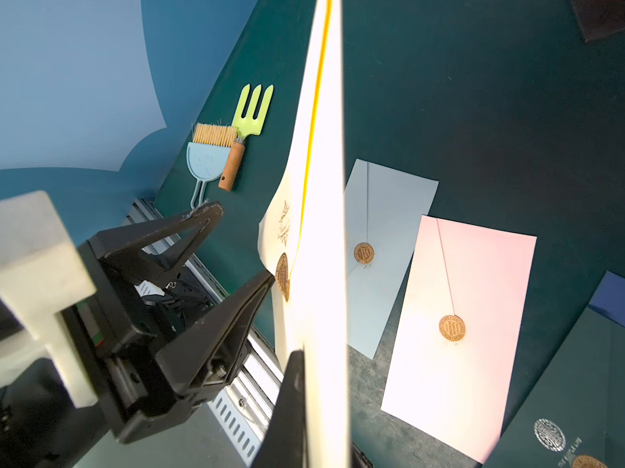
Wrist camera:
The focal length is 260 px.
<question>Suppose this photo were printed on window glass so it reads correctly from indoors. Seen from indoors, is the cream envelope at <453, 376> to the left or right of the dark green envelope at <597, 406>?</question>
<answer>Left</answer>
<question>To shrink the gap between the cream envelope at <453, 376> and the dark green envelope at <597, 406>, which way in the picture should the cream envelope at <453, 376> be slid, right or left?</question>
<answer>Right</answer>
